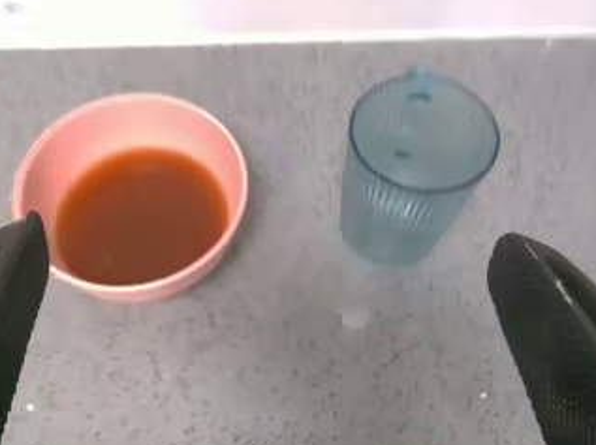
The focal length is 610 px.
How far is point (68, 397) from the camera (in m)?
0.405
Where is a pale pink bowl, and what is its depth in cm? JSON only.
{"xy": [143, 119], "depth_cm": 42.9}
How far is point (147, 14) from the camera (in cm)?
51.1
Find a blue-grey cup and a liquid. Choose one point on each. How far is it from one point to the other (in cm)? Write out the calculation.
Blue-grey cup: pixel (423, 139), depth: about 39.0 cm
Liquid: pixel (143, 214), depth: about 43.8 cm
Offset in the image plane: about 19.0 cm
Depth offset = 43.8 - 39.0 = 4.8 cm
Total distance = sqrt(offset in the image plane^2 + depth offset^2) = sqrt(19.0^2 + 4.8^2) = 19.6 cm
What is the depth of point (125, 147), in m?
0.443
